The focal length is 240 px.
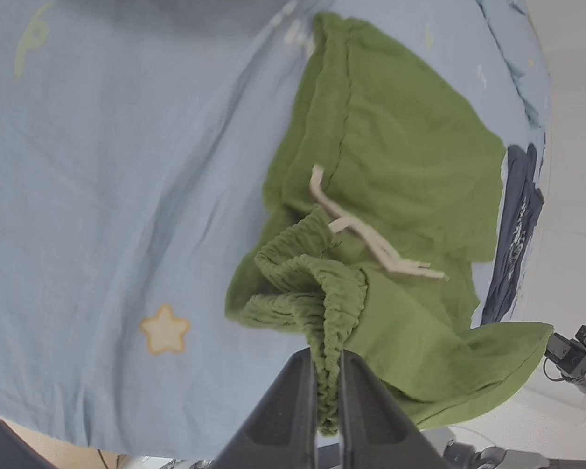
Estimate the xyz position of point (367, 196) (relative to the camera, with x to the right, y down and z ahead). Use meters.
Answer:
(0.058, -0.030, 0.181)

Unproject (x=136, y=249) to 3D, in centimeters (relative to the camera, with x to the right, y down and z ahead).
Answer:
(-9.6, 1.0, 13.7)

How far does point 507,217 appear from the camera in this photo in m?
0.455

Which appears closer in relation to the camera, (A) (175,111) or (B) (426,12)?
(A) (175,111)

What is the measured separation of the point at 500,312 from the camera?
54.3 centimetres

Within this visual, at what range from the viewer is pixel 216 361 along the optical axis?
172 mm

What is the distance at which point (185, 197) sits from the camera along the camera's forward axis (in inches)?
5.83

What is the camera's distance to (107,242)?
128 millimetres

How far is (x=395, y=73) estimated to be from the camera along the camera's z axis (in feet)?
0.611

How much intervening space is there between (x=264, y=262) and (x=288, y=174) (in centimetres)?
6.1

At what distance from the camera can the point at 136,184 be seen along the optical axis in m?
0.132

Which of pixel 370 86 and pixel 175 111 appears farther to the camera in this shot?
pixel 370 86

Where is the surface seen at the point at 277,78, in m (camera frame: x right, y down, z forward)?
(-0.014, -0.114, 0.159)

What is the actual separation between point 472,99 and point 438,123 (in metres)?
0.194

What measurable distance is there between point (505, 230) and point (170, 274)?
675 millimetres

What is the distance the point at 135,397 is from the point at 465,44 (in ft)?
2.083

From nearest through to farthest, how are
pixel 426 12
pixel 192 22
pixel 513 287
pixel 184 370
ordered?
pixel 192 22
pixel 184 370
pixel 426 12
pixel 513 287

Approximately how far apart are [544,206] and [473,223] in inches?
32.96

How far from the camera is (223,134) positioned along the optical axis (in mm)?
151

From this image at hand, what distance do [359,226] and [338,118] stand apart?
0.081 m

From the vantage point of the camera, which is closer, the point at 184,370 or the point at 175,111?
the point at 175,111

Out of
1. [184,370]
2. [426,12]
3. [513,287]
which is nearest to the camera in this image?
[184,370]

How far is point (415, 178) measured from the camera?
20.1cm
